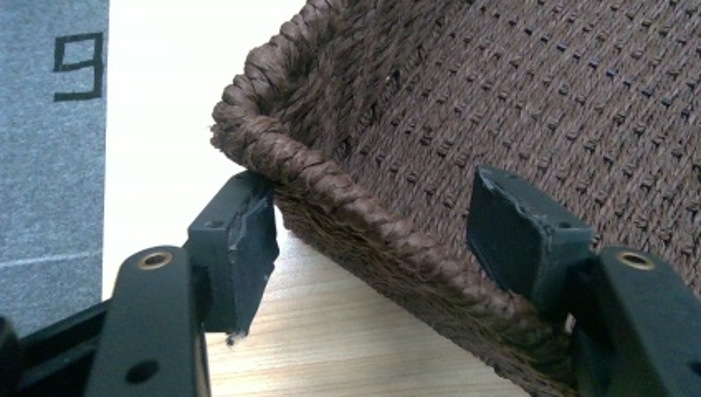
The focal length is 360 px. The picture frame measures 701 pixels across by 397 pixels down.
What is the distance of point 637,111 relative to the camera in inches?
7.75

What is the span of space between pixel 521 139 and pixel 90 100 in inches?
37.47

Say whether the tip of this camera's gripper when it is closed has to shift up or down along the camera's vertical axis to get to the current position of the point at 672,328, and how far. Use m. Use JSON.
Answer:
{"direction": "down", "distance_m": 0.019}

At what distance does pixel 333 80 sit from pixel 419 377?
0.14 meters

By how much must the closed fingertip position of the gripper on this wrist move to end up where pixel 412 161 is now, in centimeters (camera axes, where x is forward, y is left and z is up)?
(8.3, -2.4, 2.2)

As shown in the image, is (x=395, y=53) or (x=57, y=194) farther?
(x=57, y=194)

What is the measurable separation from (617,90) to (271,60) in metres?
0.20

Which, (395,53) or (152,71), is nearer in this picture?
(395,53)

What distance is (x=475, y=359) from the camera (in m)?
0.18

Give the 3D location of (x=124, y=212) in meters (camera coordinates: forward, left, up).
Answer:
(0.194, 0.123, -0.008)

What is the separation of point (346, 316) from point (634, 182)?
166 millimetres

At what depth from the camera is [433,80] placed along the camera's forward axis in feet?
0.68

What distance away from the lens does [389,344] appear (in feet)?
0.59

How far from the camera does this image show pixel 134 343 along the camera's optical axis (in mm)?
55

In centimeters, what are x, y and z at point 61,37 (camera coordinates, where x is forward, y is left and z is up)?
(85.6, 69.4, 38.8)

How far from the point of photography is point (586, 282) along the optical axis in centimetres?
7.5

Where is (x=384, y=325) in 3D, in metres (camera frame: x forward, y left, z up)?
(0.181, -0.017, -0.064)

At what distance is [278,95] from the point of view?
10.2 cm

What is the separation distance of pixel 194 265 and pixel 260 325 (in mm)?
116

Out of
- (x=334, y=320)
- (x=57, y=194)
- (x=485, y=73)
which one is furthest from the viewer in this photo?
(x=57, y=194)

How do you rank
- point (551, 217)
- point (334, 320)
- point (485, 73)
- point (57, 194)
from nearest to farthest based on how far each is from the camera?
point (551, 217), point (334, 320), point (485, 73), point (57, 194)

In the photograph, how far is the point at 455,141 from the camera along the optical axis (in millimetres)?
196

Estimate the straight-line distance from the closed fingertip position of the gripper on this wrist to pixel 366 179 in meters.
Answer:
0.08

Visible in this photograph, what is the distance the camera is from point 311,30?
0.10 metres

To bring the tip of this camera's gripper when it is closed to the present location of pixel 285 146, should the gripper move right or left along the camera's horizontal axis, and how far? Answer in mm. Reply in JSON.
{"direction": "left", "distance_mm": 26}

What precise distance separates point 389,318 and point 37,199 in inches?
35.79

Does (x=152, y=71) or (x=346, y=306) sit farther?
(x=152, y=71)
